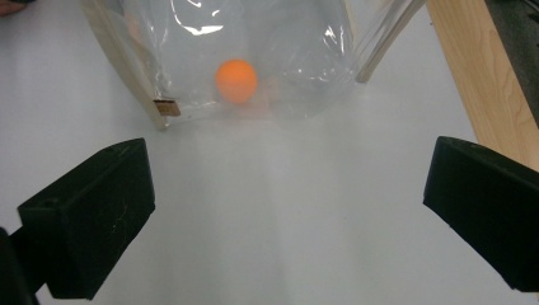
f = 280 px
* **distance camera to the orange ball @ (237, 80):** 29.7 centimeters
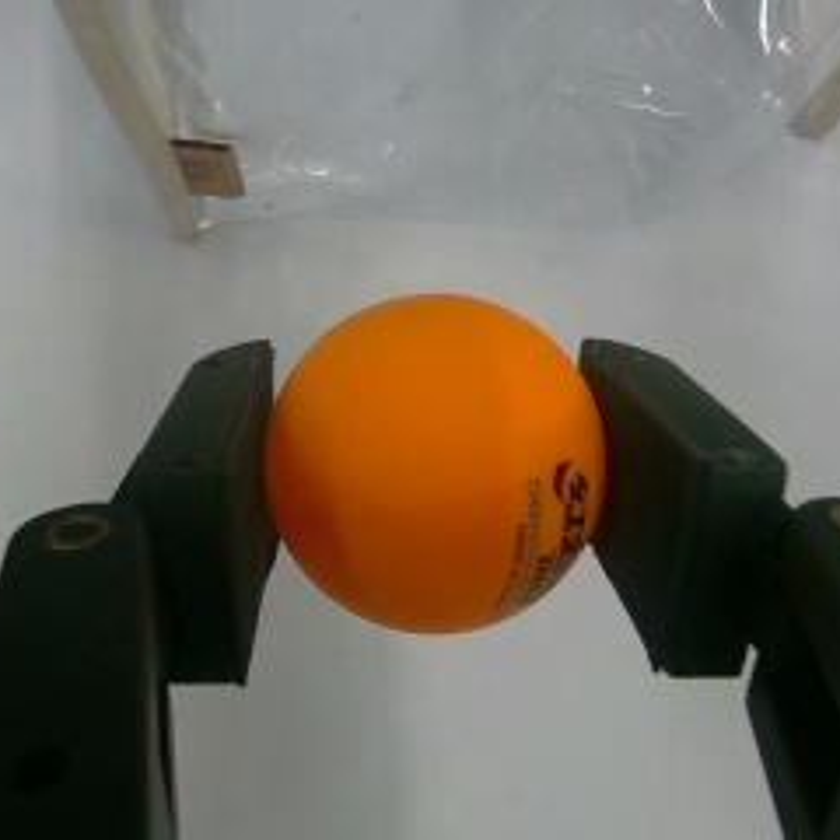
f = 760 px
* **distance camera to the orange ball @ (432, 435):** 8.5 centimeters
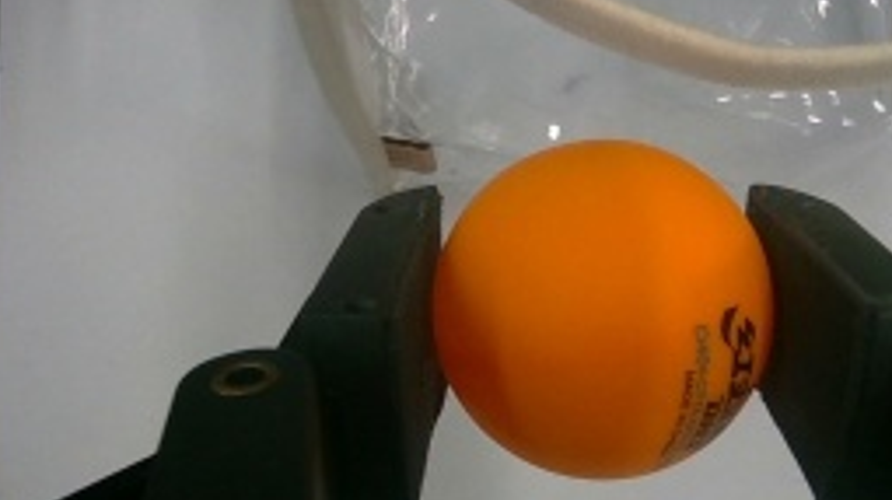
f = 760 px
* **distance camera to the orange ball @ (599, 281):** 8.5 centimeters
